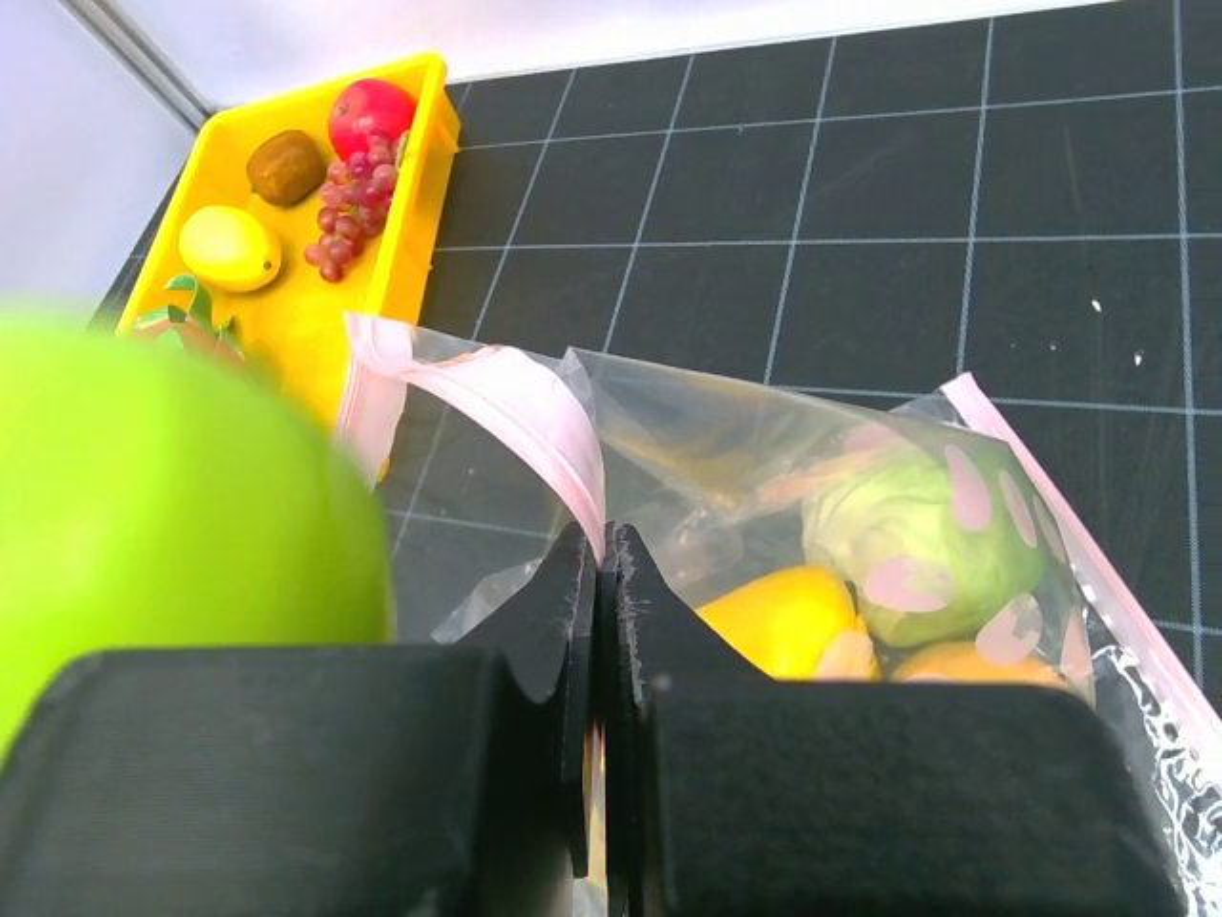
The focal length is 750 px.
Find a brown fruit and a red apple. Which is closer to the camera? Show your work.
Brown fruit: pixel (287, 167), depth ≈ 63.5 cm
Red apple: pixel (371, 106), depth ≈ 57.4 cm
Depths: 57.4 < 63.5
Closer to the camera: red apple
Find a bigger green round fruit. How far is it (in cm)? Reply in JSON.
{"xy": [180, 511], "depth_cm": 7.7}
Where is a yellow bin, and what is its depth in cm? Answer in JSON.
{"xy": [291, 323], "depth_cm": 59.7}
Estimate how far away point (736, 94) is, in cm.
55.4
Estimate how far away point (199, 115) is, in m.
0.815
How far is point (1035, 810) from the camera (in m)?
0.031
